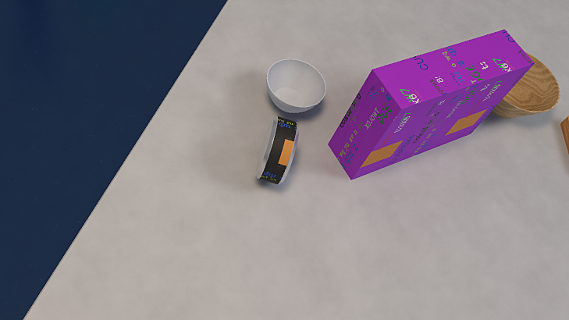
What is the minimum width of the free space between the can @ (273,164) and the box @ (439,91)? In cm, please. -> 6.4
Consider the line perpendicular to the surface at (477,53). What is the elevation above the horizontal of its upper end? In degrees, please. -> 90
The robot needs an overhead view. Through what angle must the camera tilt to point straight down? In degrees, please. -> 36
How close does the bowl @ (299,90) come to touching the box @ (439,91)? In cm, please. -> 4.3
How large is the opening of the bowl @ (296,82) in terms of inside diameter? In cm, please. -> 8.4
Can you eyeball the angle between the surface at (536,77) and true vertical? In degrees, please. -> 27
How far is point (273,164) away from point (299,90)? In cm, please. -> 18.7
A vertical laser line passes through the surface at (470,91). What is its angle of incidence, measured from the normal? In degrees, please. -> 90
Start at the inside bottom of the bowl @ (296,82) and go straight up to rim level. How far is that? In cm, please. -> 4.0
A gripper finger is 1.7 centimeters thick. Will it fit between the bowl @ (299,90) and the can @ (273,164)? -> Yep
